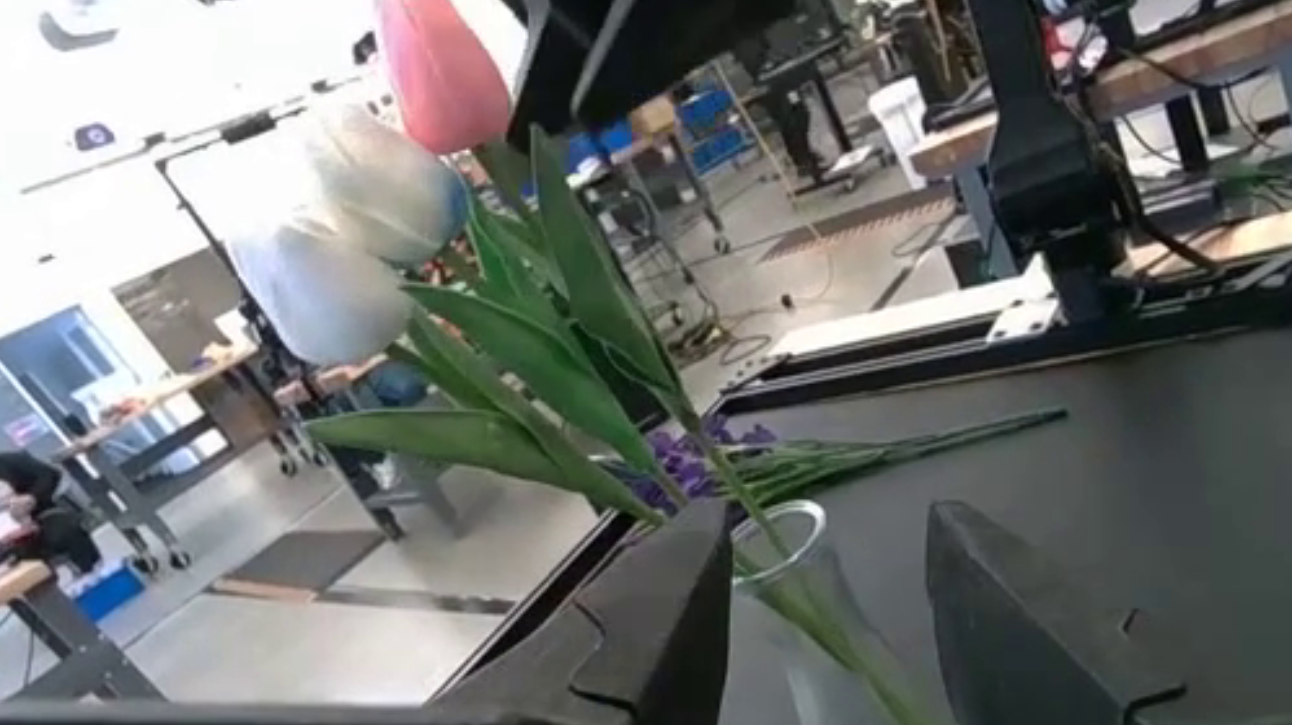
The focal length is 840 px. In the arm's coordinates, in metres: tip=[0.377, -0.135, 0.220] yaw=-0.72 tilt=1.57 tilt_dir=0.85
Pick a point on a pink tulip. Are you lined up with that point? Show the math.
Pink tulip: at (441, 68)
Where the gripper would land if lowered vertically: below the image
Error right in the image ≈ -0.059 m
Error up in the image ≈ 0.134 m
Image right, in the arm's axes = (cos(yaw), sin(yaw)) = (cos(-0.72), sin(-0.72)) = (0.752, -0.659)
Image up, in the arm's axes = (-sin(yaw), cos(yaw)) = (0.659, 0.752)
Move = error right × image right + error up × image up = -0.059 × (0.752, -0.659) + 0.134 × (0.659, 0.752) = (0.044, 0.140) m
New position = tip + move = (0.377, -0.135) + (0.044, 0.140) = (0.421, 0.005) m
Length of the move = √(0.044² + 0.140²) = 0.147 m
Lined up (within 0.02 m)? 0.147 ≥ 0.02, so no
